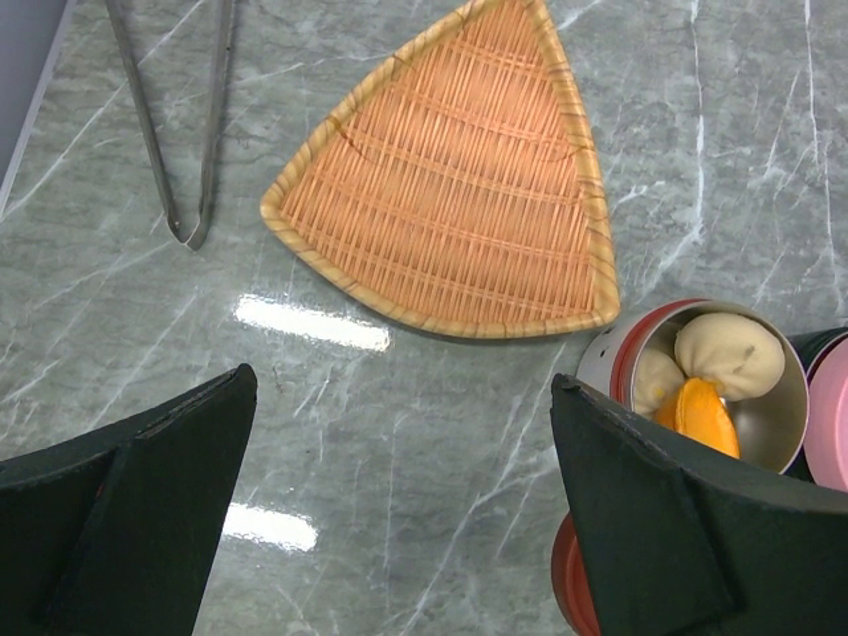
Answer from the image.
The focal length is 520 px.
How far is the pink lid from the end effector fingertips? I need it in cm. 27.4cm
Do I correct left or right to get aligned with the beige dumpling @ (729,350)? right
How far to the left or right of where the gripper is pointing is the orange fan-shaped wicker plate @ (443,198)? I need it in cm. 1.7cm to the right
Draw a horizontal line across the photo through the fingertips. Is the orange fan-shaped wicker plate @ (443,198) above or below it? above
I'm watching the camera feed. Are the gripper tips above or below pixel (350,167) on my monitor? below
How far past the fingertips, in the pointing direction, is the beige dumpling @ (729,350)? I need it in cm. 9.2cm
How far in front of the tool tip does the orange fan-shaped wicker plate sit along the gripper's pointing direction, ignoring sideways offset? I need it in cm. 21.0cm
